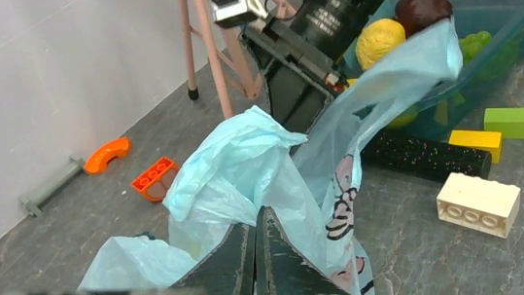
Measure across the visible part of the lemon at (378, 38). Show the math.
Actual size ≈ 7.3 cm
Endpoints: (357, 55), (398, 23)
Size in the image = √((398 − 357)² + (55 − 23)²) = 52 px
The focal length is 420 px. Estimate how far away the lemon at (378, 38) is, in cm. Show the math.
Depth = focal length × actual size ÷ size in the image = 420 × 7.3 ÷ 52 = 59.0 cm
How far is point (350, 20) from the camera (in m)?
0.359
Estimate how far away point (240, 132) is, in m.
0.142
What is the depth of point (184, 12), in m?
0.639
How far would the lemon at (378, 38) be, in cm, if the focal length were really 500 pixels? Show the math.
Depth = focal length × actual size ÷ size in the image = 500 × 7.3 ÷ 52 = 70.2 cm
